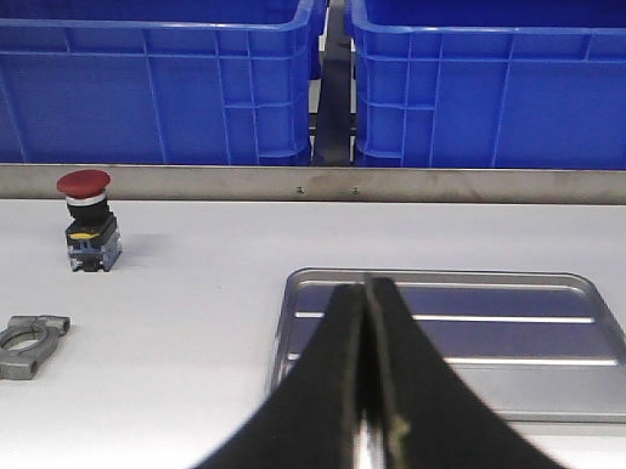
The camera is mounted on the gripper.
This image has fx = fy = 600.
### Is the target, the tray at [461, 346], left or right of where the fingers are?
Right.

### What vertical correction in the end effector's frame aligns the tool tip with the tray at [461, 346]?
Down 0.187 m.

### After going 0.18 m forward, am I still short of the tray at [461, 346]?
Yes.

